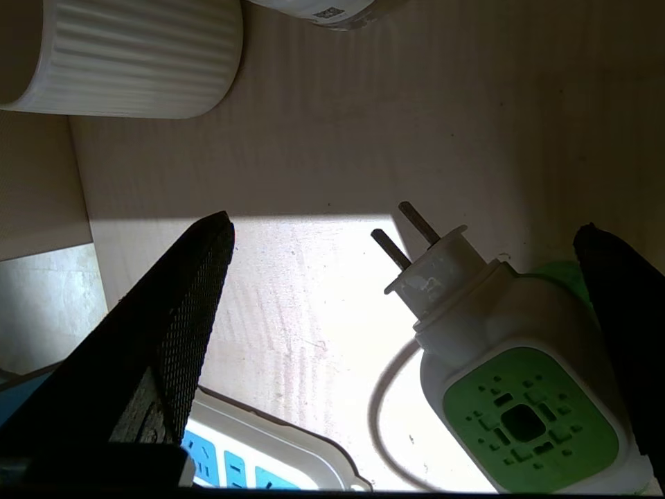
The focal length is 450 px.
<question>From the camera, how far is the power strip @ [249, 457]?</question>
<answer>Approximately 254 millimeters</answer>
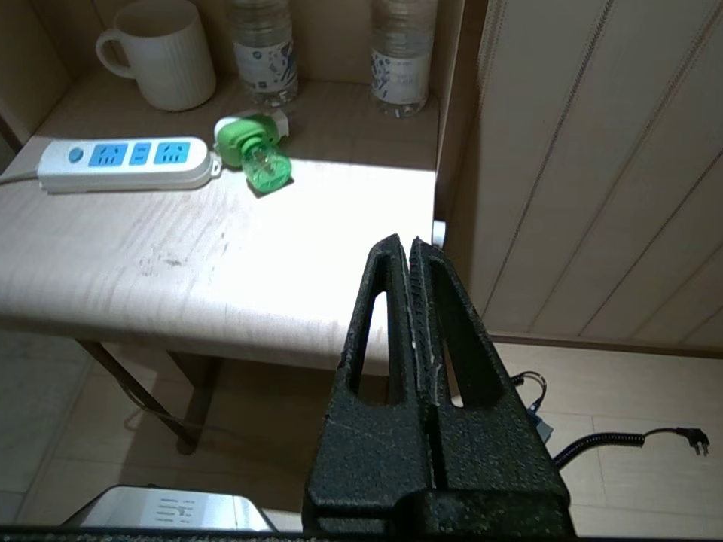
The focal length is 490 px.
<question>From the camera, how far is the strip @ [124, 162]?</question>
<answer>Approximately 514 millimeters</answer>
